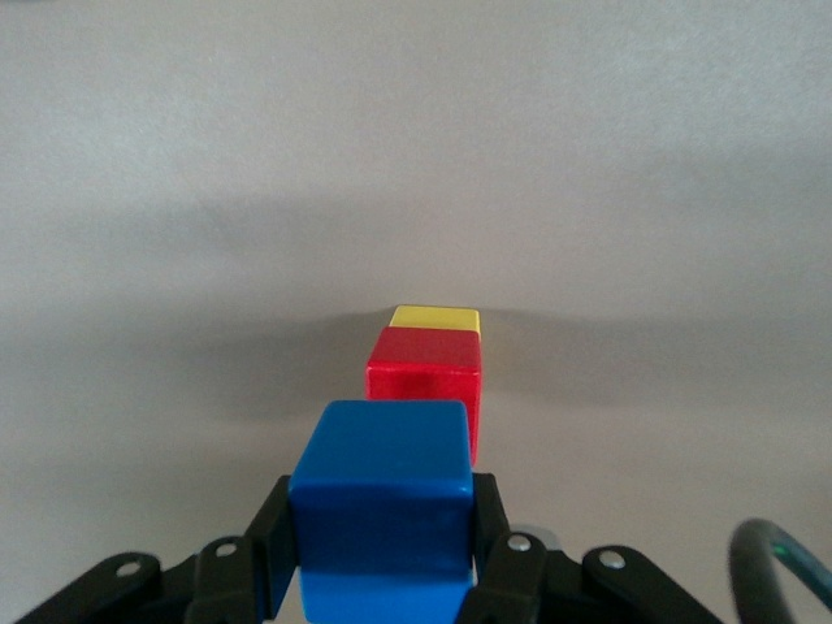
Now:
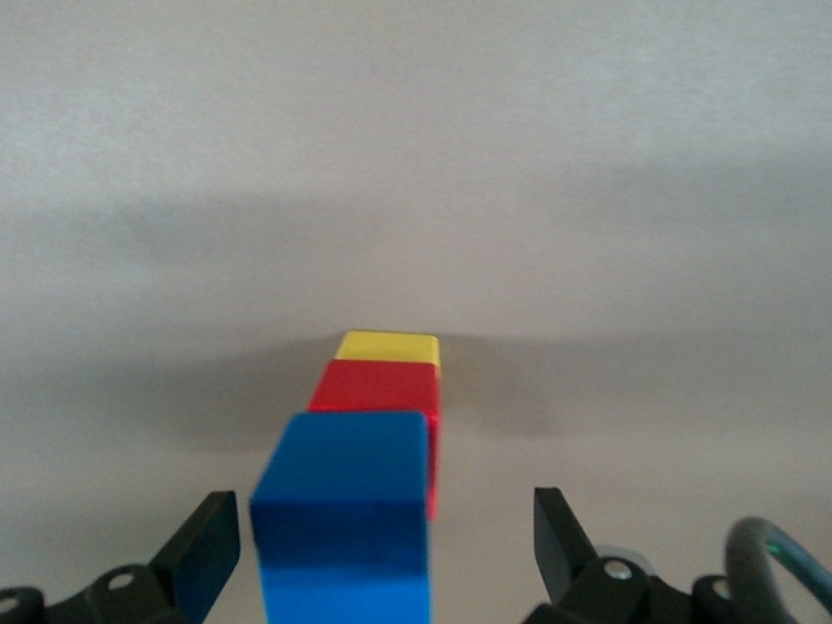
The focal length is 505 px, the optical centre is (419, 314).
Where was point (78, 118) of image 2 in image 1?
[166, 121]
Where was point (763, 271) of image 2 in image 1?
[792, 246]
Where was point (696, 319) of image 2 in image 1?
[725, 293]
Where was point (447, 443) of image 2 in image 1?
[489, 410]
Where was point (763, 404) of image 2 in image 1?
[794, 375]
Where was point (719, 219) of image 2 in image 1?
[747, 197]
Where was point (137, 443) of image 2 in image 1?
[212, 407]
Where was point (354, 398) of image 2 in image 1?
[407, 358]
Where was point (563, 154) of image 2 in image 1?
[596, 139]
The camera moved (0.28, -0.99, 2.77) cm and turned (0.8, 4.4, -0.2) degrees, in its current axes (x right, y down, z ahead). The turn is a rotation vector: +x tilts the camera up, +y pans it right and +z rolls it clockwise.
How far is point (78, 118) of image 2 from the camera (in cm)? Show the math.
In image 1: (166, 121)
Lens distortion: small
Corrected for the turn = (166, 121) rotated by (-0.8, -4.4, 0.2) degrees = (118, 120)
Disparity in x = 118 - 78 = 40 px
Pixels from centre = 118 - 419 = -301 px
Depth = (focal length * move right - pixels from centre * move ahead) / disparity = (505 * 0.28 - (-301) * 2.77) / 40 = (141.4 - (-833.77)) / 40 = 975.17 / 40 = 24.4 cm
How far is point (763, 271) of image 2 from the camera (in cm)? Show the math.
In image 1: (792, 246)
Lens distortion: small
Corrected for the turn = (792, 246) rotated by (-0.8, -4.4, 0.2) degrees = (735, 258)
Disparity in x = 735 - 763 = -28 px
Pixels from centre = 735 - 419 = 316 px
Depth = (focal length * move right - pixels from centre * move ahead) / disparity = (505 * 0.28 - 316 * 2.77) / (-28) = (141.4 - 875.32) / (-28) = -733.92 / (-28) = 26.2 cm
